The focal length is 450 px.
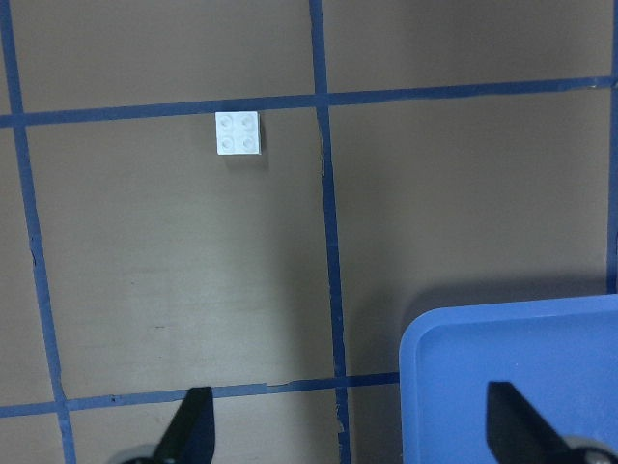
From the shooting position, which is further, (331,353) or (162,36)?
(331,353)

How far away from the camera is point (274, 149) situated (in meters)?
0.363

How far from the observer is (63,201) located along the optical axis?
1.186ft

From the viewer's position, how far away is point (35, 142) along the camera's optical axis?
1.165 ft

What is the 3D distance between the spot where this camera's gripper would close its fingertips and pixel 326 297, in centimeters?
22.0

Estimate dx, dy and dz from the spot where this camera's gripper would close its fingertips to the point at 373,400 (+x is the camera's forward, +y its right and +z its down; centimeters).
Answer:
(23.2, 4.2, 8.9)

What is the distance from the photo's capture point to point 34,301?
1.216 ft

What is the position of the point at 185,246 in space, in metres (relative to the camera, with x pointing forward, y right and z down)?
(0.370, -0.104, 0.010)

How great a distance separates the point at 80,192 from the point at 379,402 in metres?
0.307

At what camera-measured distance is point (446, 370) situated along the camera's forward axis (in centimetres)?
39.0

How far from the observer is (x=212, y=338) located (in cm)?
38.1

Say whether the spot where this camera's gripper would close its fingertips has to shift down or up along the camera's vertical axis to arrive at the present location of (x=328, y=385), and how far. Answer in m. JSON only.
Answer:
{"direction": "down", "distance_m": 0.074}

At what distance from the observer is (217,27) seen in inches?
13.79

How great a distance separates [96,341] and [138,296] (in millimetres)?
54

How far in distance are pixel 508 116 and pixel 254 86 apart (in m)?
0.208

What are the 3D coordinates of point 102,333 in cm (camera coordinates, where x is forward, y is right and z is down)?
(37.6, -17.5, 8.3)

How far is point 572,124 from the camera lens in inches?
14.55

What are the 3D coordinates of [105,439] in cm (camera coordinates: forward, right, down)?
(38.8, -17.9, 17.8)

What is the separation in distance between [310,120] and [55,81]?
202 mm

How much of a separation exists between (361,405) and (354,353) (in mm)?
48

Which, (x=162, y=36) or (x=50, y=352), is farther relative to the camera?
(x=50, y=352)

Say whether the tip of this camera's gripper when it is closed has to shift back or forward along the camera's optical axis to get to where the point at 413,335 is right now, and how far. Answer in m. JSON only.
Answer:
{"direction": "forward", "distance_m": 0.192}

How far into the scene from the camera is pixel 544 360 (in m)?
0.392

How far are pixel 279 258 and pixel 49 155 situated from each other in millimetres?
201

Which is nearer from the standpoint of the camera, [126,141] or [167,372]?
[126,141]
